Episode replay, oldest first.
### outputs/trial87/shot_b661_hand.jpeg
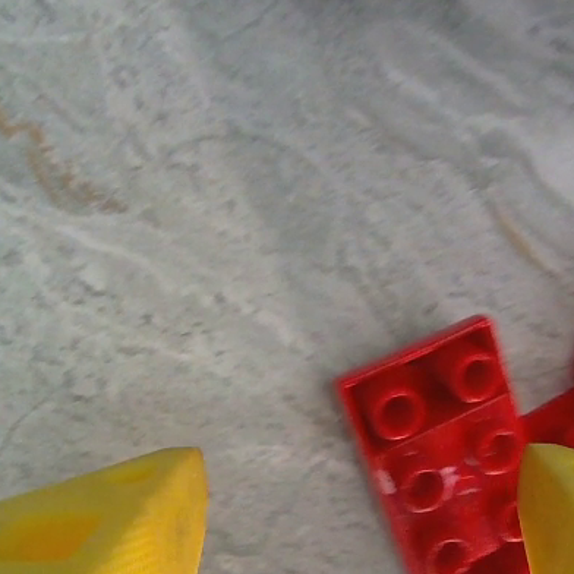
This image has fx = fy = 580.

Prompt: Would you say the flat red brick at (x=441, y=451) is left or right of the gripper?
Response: Right for the flat red brick at (x=441, y=451).

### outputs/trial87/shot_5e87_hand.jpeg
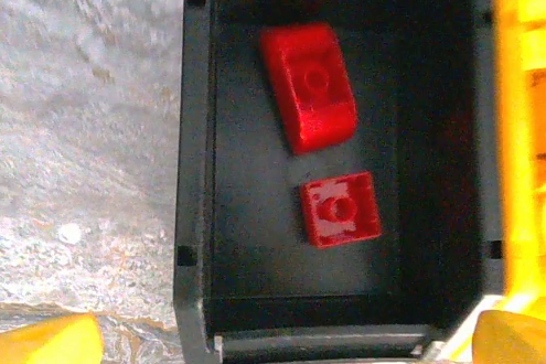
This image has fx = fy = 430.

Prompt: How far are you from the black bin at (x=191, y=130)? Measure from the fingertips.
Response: My estimate: 81 mm.

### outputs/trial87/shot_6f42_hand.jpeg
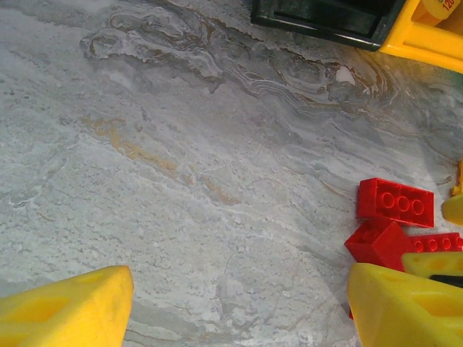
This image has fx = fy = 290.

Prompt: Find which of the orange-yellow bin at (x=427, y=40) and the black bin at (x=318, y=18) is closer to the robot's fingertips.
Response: It's the black bin.

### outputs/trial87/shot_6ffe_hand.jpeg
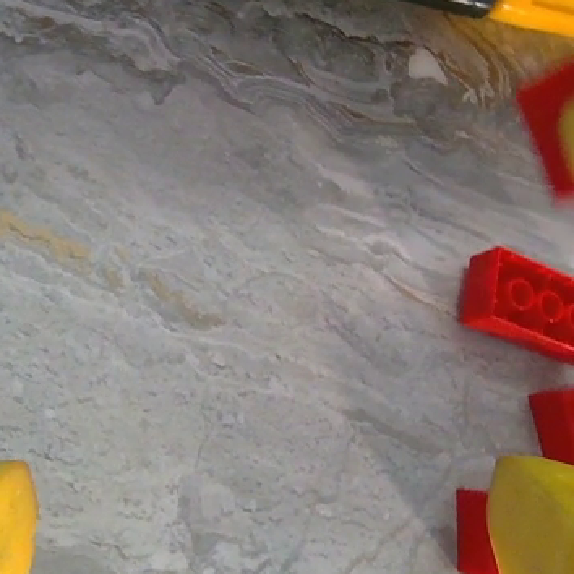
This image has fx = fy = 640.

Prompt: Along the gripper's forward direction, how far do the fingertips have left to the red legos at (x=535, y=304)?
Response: 163 mm.

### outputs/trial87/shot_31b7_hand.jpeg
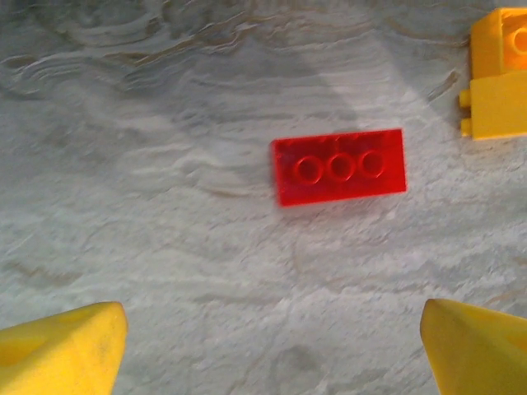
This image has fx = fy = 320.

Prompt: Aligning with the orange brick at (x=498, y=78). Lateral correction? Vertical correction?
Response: You'd go 115 mm right and 56 mm up.

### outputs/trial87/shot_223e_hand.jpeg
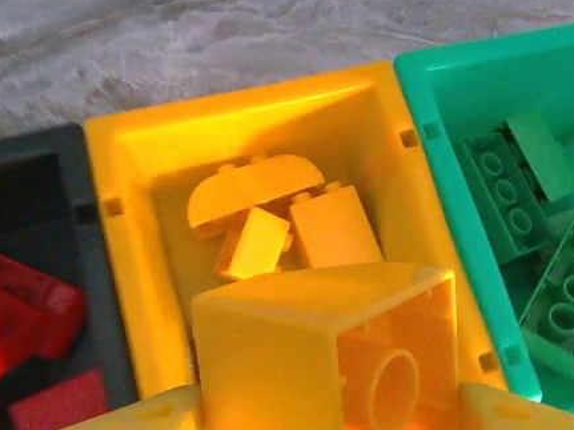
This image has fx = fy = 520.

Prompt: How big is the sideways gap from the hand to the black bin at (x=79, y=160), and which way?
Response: About 89 mm left.

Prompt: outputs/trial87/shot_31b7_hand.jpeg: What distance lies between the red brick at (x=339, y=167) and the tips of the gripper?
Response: approx 87 mm

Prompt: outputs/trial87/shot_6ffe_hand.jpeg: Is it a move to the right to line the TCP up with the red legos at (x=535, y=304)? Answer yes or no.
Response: yes

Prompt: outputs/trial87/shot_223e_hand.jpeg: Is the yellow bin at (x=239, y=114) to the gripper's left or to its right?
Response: From what I can see, left.

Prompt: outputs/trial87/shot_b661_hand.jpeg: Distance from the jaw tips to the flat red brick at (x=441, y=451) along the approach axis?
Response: Something like 14 mm.

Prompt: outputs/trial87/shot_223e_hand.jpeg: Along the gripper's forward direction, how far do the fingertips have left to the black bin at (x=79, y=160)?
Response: The black bin at (x=79, y=160): 105 mm.

